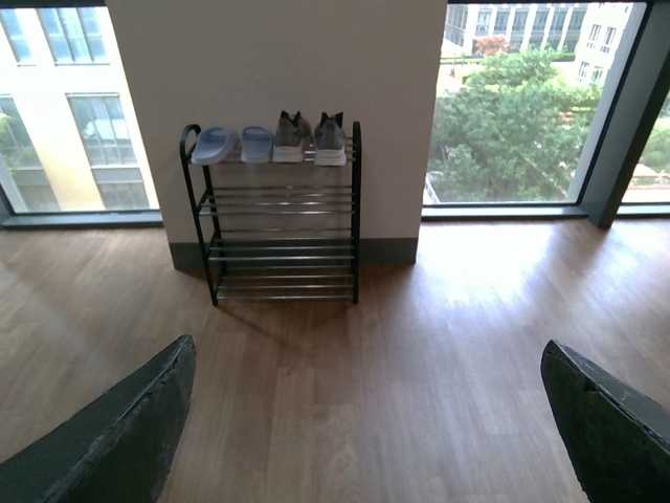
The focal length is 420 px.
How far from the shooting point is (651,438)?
69mm

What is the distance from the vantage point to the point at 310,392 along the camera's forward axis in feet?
3.417

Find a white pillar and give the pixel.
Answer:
[282,62]

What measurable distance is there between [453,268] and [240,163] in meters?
0.839

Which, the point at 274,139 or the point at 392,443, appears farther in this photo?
the point at 274,139

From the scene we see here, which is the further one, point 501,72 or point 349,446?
point 501,72

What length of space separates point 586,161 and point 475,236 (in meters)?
0.621

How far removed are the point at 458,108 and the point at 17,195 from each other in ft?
6.451

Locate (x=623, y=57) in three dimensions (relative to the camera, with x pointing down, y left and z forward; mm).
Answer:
(-772, -1115, 1599)

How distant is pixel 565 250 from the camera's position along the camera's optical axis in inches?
64.99

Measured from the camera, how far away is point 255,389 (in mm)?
1046

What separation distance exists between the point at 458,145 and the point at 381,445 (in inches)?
51.76

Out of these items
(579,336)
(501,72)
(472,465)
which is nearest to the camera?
(472,465)

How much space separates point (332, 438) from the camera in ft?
3.066

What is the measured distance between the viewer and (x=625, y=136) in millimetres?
1654

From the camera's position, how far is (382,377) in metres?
1.083

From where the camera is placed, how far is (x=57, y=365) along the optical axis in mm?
1110

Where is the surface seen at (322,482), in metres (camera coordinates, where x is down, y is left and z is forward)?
(0.465, 0.026, 0.852)
